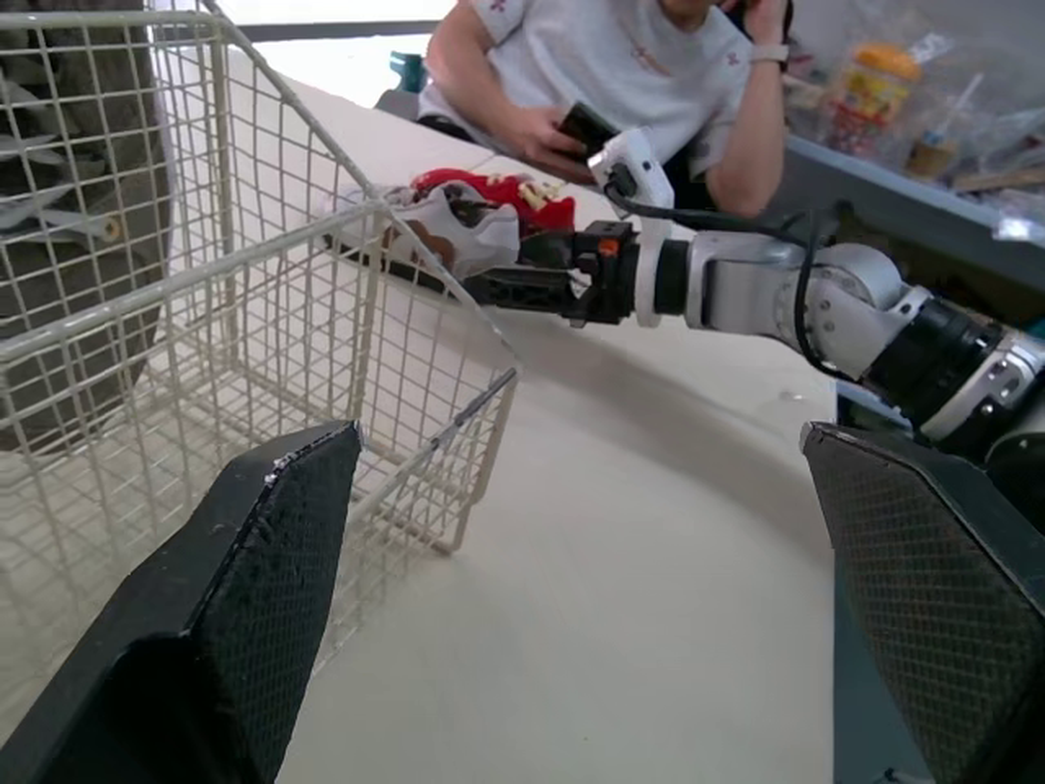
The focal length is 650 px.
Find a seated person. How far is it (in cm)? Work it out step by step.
Location: (622, 64)
Endpoints: (420, 101), (783, 108)
Size in the image = sqrt((783 - 420)**2 + (108 - 101)**2) = 363 px
True size ~ 54.0 cm
Depth = focal length * true size / size in the image = 650 * 54.0 / 363 = 96.7 cm
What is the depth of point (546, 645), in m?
0.270
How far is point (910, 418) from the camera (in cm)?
34.3
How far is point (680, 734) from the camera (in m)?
0.253
